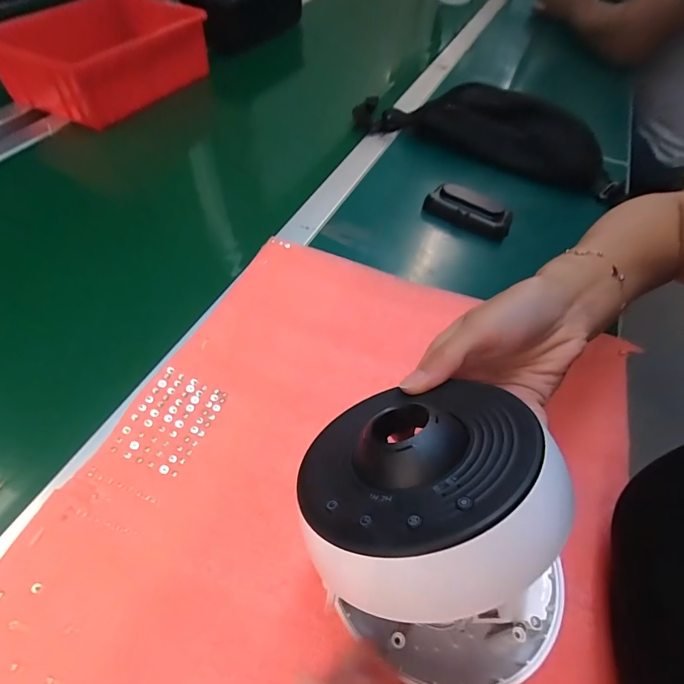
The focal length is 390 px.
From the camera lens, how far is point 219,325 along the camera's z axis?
1.191 ft

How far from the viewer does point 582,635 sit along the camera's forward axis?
0.239 m

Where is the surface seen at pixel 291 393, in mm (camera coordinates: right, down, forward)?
(-44, 46, 335)

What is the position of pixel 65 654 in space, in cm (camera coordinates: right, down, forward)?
(-16.0, 18.1, 20.9)

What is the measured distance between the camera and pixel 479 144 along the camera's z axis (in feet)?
1.929

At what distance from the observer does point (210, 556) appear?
0.249 meters

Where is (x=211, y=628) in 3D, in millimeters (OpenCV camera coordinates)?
(-79, 174, 223)

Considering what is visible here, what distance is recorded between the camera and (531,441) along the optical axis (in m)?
0.147

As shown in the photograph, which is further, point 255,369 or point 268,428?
point 255,369

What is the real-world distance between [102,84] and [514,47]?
77.1cm

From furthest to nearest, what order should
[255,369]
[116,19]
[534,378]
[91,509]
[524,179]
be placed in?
1. [116,19]
2. [524,179]
3. [255,369]
4. [91,509]
5. [534,378]

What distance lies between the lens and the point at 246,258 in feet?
4.672

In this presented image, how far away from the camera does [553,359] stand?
0.220 meters

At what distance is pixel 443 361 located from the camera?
0.665 feet

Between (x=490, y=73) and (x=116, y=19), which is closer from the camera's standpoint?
(x=116, y=19)

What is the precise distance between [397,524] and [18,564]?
25.3 cm

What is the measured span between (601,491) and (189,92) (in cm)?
93.1

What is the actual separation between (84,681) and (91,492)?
10.9 centimetres

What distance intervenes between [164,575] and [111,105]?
26.15 inches

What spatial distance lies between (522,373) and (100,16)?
937 millimetres

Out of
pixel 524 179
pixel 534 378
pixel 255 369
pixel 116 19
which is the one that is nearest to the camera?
pixel 534 378

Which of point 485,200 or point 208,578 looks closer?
point 208,578

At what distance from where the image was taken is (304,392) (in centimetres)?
33.7
